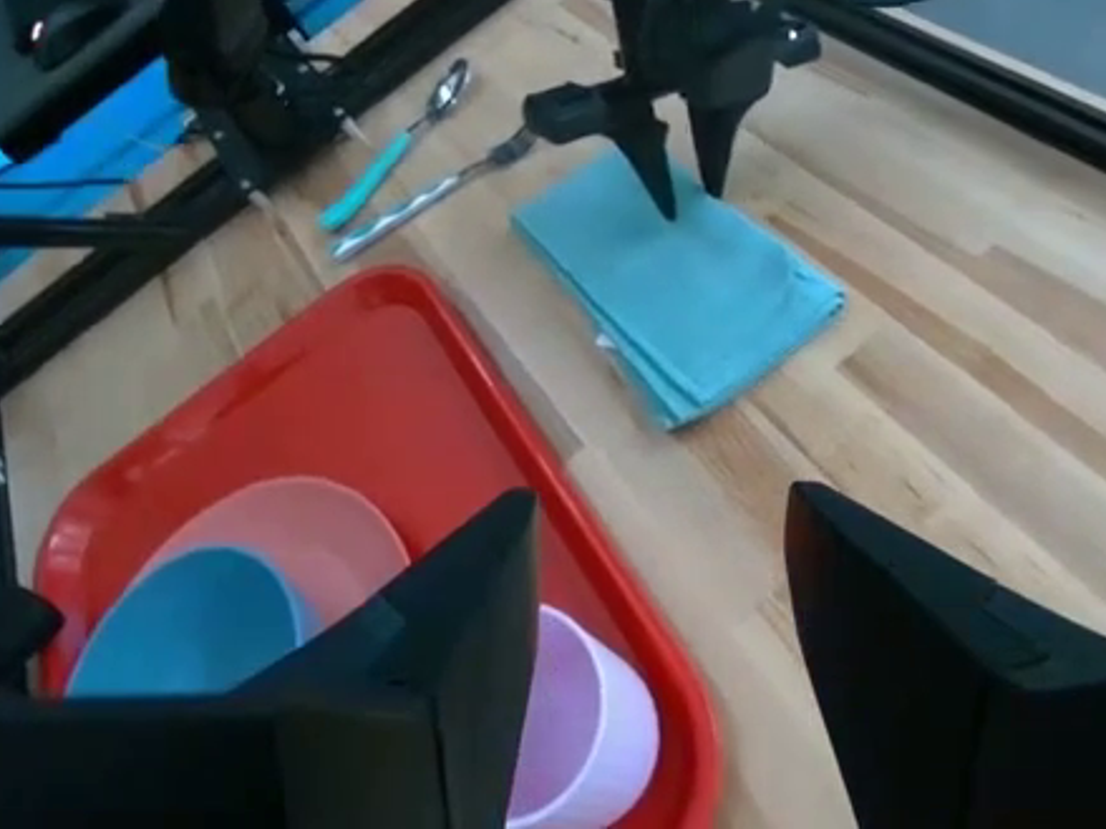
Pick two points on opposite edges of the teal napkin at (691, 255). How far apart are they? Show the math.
Physical size ≈ 11.6 cm
Edge pixels: (595, 325), (744, 217)
Size in the image = √((744 − 595)² + (325 − 217)²) = 184 px
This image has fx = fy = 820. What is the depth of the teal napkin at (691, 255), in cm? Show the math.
Depth = focal length × physical size / size in the image = 820 × 11.6 / 184 = 51.7 cm
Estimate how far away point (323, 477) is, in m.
0.535
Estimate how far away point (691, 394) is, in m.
0.454
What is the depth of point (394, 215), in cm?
65.0
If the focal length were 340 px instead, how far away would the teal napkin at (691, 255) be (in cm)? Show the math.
Depth = focal length × physical size / size in the image = 340 × 11.6 / 184 = 21.4 cm
